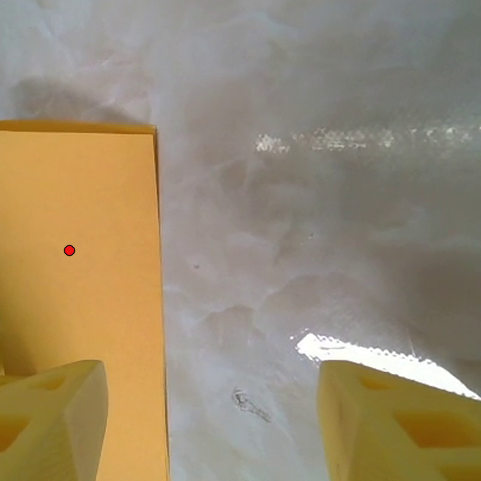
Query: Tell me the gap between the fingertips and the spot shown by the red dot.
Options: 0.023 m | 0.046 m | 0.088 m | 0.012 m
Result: 0.088 m
